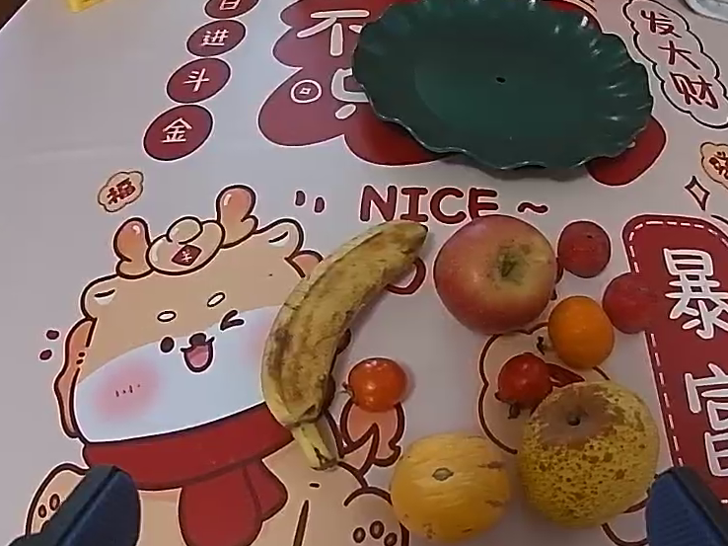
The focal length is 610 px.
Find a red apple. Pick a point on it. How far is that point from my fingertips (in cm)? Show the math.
Where the fingertips would meet: pixel (384, 457), depth ≈ 13.1 cm
Red apple: pixel (496, 261), depth ≈ 29.8 cm
Forward = object depth - fingertip depth = 29.8 - 13.1 = 16.7 cm
Right of the fingertips ≈ 5.5 cm
Down from the fingertips ≈ -5.4 cm
Straight-line distance = sqrt(forward^2 + right^2 + down^2) = sqrt(16.7^2 + 5.5^2 + (-5.4)^2) = 18.4 cm
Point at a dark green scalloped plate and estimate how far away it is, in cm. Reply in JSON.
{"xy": [496, 78], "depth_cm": 45.1}
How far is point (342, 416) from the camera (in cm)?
30.9
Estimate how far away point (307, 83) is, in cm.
45.6
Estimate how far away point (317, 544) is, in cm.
27.2
